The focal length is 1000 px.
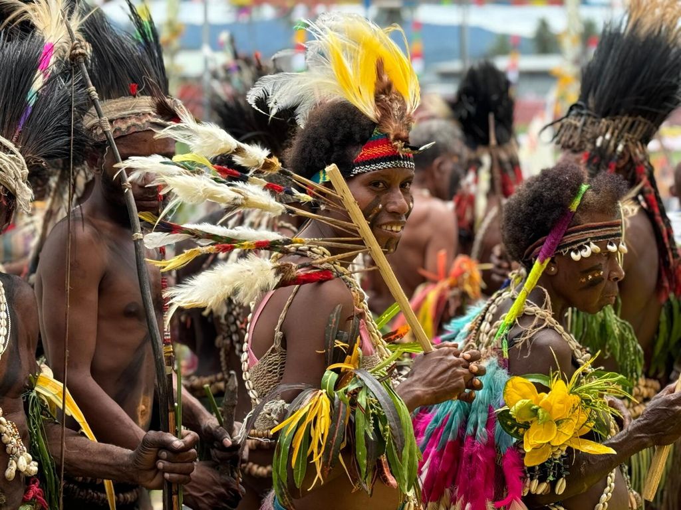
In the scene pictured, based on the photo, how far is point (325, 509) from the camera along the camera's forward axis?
315 centimetres

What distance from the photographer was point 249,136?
5504 millimetres

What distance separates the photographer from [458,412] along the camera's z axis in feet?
12.4

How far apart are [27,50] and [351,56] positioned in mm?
1085

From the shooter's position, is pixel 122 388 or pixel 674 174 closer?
pixel 122 388

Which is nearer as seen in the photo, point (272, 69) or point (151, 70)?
point (151, 70)

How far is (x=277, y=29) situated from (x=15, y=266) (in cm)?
1686

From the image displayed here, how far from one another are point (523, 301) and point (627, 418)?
2.35 feet

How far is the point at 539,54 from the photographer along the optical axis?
115 feet

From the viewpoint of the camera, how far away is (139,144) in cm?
386

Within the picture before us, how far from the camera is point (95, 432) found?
3562 mm

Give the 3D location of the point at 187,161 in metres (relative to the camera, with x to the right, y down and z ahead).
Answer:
(-0.46, -0.28, 3.01)

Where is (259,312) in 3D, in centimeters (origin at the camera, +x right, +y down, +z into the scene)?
(-27, 19, 328)

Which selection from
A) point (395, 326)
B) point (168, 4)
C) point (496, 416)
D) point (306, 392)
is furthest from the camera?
point (168, 4)

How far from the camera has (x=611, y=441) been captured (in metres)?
3.62

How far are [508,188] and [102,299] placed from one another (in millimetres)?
5593

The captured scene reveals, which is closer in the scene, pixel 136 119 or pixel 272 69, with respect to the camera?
pixel 136 119

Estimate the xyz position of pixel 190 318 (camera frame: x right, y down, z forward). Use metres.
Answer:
(-0.84, 0.36, 5.64)

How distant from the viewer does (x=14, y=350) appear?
3.07m

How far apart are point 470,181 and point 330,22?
606 centimetres

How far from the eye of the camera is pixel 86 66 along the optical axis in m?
3.78

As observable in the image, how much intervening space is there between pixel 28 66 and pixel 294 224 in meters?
2.31

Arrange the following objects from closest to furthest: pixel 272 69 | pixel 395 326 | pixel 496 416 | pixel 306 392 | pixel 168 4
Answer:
pixel 306 392 < pixel 496 416 < pixel 272 69 < pixel 395 326 < pixel 168 4
